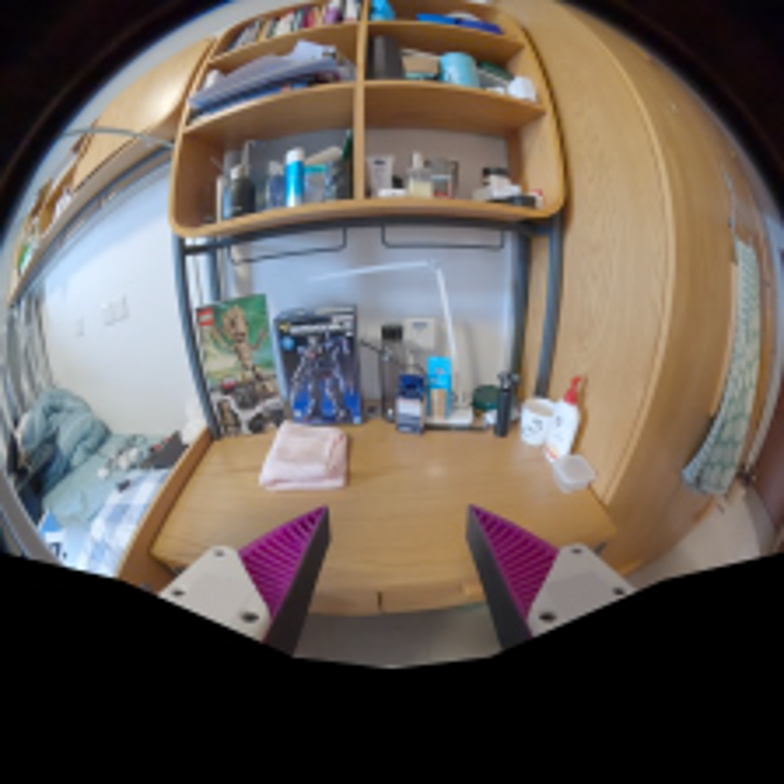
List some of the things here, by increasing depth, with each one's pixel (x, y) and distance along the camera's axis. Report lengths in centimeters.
1. blue spray bottle: [295, 159], 45.7 cm
2. black bottle: [239, 201], 47.9 cm
3. small clear plastic container: [572, 474], 53.7 cm
4. white pump bottle: [561, 435], 59.6 cm
5. pink folded towel: [299, 456], 64.4 cm
6. black bottle: [509, 379], 68.3 cm
7. robot model box: [236, 337], 69.3 cm
8. robot model box: [320, 369], 73.9 cm
9. white desk lamp: [460, 411], 82.3 cm

